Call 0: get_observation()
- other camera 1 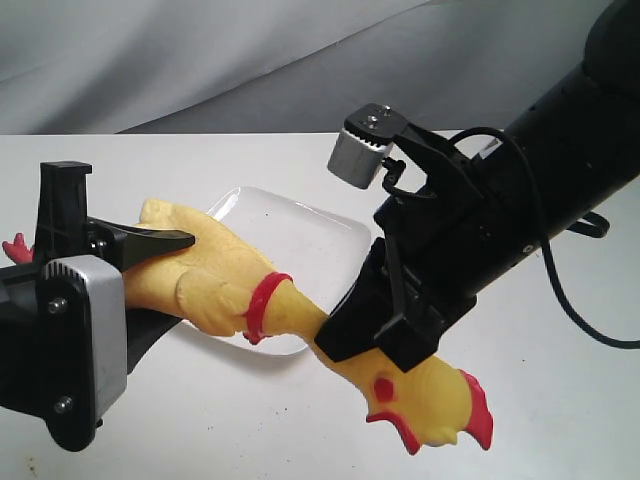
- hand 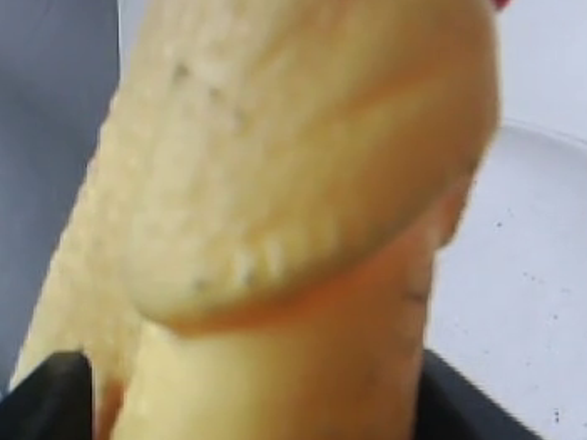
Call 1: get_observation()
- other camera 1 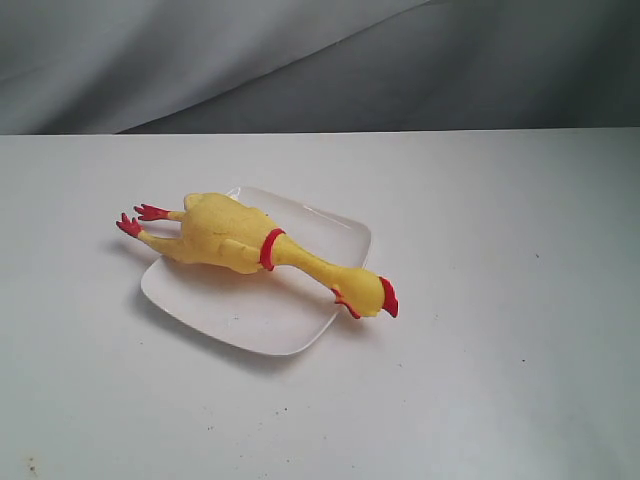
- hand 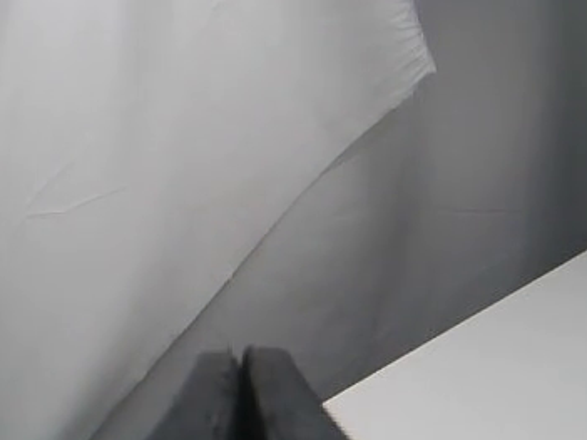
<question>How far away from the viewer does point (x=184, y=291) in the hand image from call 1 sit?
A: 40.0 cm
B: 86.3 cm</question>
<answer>B</answer>
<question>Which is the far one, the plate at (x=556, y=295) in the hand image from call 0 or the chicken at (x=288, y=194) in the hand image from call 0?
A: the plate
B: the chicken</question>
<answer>A</answer>
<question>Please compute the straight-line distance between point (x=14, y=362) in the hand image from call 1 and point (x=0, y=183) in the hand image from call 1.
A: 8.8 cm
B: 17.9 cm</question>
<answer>B</answer>
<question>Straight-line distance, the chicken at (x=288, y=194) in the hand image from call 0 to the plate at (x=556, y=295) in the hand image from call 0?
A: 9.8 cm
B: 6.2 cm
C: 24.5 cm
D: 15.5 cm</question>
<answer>C</answer>
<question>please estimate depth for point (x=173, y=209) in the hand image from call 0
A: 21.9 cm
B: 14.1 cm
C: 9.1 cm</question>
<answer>C</answer>
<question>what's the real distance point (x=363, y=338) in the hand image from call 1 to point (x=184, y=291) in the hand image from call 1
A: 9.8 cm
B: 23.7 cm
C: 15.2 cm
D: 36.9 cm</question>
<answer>B</answer>
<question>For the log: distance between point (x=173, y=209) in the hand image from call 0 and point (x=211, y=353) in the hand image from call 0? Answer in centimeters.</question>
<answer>1.7 cm</answer>
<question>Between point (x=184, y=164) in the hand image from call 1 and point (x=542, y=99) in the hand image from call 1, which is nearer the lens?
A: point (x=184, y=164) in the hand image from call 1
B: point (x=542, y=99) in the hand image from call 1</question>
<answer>A</answer>
